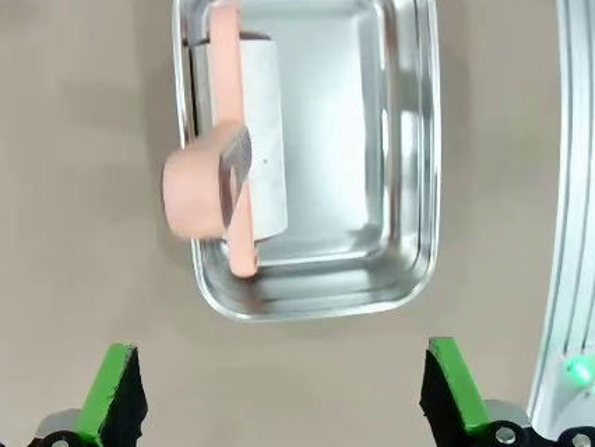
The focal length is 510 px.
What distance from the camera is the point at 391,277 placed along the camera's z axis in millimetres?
284

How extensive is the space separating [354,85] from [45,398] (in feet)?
0.99

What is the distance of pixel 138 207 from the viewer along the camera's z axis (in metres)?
0.30

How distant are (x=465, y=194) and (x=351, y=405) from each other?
170 mm

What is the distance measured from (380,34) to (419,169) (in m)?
0.09

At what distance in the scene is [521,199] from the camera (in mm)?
326

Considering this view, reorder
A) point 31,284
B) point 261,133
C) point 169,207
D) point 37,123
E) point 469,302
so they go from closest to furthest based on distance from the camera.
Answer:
point 169,207
point 261,133
point 37,123
point 31,284
point 469,302

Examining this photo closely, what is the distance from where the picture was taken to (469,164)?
315mm

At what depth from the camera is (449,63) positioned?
11.66 inches

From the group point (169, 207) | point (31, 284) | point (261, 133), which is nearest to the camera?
point (169, 207)

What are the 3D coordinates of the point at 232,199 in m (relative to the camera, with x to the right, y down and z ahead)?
(-0.019, -0.007, 0.147)

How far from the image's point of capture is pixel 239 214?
0.823 feet

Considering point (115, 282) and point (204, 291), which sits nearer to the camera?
point (204, 291)

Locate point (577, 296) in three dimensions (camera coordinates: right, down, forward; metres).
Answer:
(0.328, 0.087, 0.530)

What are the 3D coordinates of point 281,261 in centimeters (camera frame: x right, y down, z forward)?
(-1.0, 2.3, 31.0)

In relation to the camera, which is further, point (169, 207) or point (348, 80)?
point (348, 80)

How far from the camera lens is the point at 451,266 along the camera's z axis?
33.2cm

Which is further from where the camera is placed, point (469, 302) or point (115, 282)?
point (469, 302)

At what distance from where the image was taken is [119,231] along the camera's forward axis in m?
0.30

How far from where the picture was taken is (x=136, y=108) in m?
0.28

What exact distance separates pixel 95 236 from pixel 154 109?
8.7 cm

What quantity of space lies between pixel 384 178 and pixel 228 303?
12.1 cm

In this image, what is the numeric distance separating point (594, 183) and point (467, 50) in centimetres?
30.7
